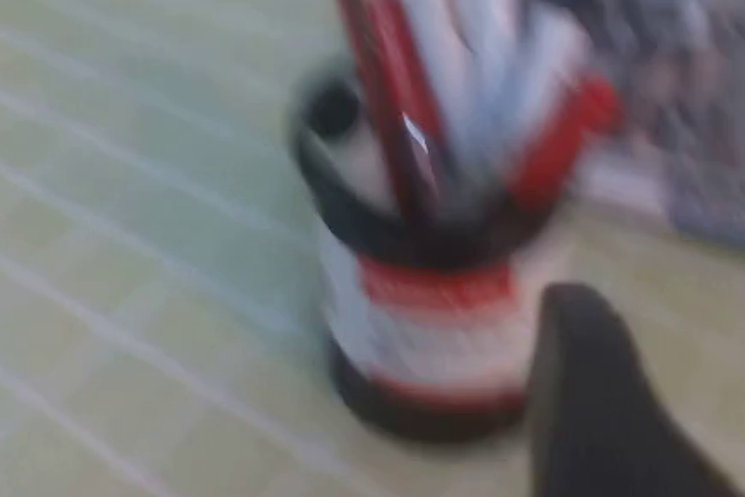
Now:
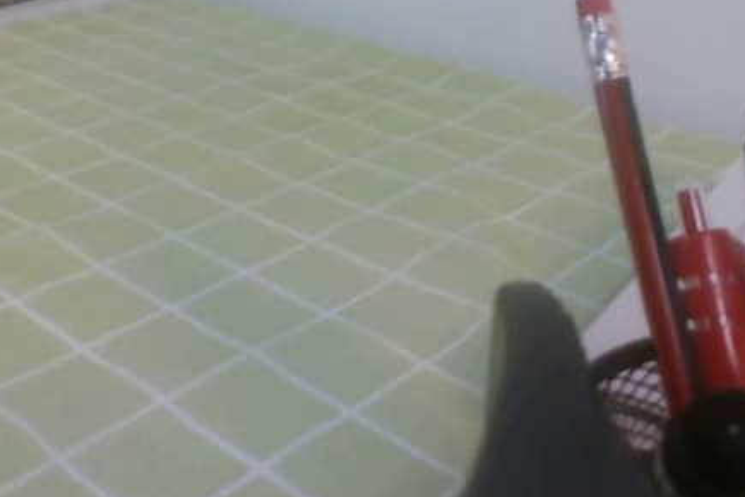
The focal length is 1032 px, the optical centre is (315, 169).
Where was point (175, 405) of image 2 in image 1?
[99, 136]
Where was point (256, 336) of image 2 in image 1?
[150, 82]
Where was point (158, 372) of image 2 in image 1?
[83, 115]
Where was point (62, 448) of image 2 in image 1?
[25, 173]
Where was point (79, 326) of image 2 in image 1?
[18, 89]
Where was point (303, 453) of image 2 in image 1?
[192, 156]
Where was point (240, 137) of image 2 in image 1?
out of view
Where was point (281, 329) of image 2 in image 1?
[168, 75]
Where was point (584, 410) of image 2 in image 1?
on the gripper
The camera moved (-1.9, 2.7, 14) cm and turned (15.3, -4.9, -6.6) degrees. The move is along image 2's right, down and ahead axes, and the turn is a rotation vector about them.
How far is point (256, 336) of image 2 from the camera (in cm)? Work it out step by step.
Match in image 1: (150, 82)
Lens distortion: small
Without the rotation = (150, 82) rotated by (-15.3, 4.9, 6.6) degrees = (234, 345)
Parallax in x = 234 - 256 = -22 px
Pixels from centre = 234 - 315 = -81 px
Depth = (focal length * move right - pixels from centre * move ahead) / parallax = (1032 * (-1.9) - (-81) * 14) / (-22) = (-1960.8 - (-1134)) / (-22) = -826.8 / (-22) = 37.6 cm
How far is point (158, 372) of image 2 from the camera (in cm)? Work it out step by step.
Match in image 1: (83, 115)
Lens distortion: small
Without the rotation = (83, 115) rotated by (-15.3, 4.9, 6.6) degrees = (163, 371)
Parallax in x = 163 - 158 = 5 px, too small to triangulate
Depth ~ 35.8 cm
